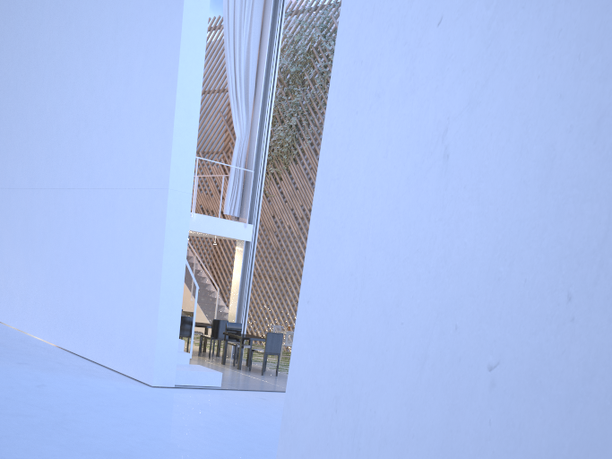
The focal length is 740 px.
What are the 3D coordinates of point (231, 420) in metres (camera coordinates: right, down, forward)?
(-0.48, 1.16, 4.78)

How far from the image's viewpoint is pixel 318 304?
1.13 m

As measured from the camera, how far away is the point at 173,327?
5753 mm

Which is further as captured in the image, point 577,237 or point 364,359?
point 364,359

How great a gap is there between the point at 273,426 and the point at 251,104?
4415 millimetres

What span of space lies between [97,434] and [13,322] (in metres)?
4.84

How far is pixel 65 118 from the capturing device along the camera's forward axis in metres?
7.33

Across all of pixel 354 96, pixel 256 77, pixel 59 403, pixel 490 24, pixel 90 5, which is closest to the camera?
pixel 490 24

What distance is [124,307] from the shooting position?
6.12 m

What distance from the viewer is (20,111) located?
8.29 meters

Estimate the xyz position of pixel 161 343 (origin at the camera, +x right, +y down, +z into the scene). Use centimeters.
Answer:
(-108, 79, 570)

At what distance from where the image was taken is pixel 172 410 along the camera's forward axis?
4845 mm

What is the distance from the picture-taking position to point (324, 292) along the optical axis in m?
1.12

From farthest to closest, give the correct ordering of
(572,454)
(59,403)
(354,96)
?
(59,403) → (354,96) → (572,454)

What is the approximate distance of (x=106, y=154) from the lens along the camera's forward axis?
21.7ft

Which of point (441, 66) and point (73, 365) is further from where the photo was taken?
point (73, 365)

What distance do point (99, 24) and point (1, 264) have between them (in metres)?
3.05

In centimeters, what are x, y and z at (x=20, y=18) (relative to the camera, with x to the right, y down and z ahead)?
(-273, -185, 837)

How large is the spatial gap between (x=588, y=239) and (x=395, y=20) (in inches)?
16.4

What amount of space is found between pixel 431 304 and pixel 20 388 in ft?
14.6

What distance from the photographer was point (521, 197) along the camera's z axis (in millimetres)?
890

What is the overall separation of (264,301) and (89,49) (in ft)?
14.8

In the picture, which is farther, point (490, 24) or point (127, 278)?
point (127, 278)
